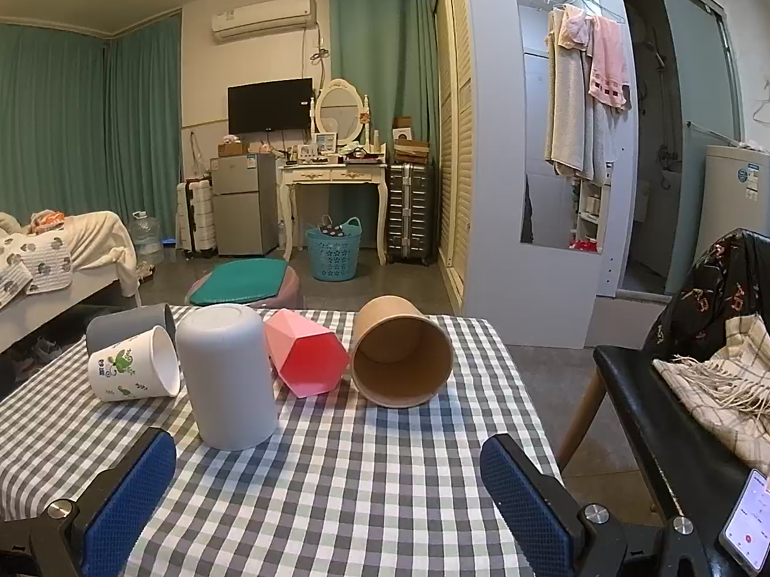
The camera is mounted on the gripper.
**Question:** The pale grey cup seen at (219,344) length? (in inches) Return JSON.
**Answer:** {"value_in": 4.5}

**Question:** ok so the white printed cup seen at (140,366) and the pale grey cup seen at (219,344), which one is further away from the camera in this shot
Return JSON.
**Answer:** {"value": "white printed cup"}

